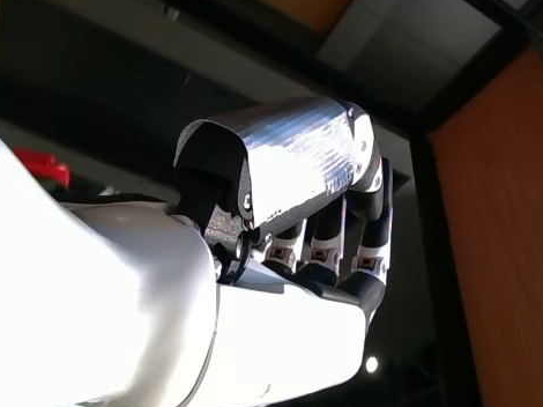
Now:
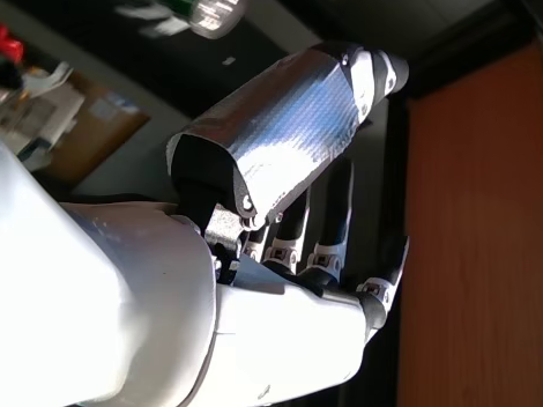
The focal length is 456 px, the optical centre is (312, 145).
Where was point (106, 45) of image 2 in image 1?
[146, 161]
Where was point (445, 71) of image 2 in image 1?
[455, 95]
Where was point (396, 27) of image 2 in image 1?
[411, 81]
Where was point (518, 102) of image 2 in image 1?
[528, 101]
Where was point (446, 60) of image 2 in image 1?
[453, 85]
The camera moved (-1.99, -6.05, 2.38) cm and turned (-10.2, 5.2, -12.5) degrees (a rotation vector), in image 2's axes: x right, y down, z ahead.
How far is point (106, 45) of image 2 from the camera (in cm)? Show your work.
Same point in image 1: (146, 161)
Lens distortion: small
Without the rotation = (146, 161) rotated by (10.2, -5.2, 12.5) degrees = (104, 36)
Shift in y = 36 − 45 = -9 px, too small to triangulate
Depth ≈ 275.6 cm
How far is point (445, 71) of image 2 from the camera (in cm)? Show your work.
Same point in image 1: (455, 95)
Lens distortion: small
Without the rotation = (455, 95) rotated by (10.2, -5.2, 12.5) degrees = (431, 42)
Shift in y = 42 − 71 = -29 px
Pixels from centre = 42 − 145 = -103 px
Depth = (focal length × move down − pixels from centre × move ahead) ÷ shift = (456 × (-6.05) − (-103) × 2.38) ÷ (-29) = (-2758.8 − (-245.14)) ÷ (-29) = -2513.66 ÷ (-29) = 86.7 cm
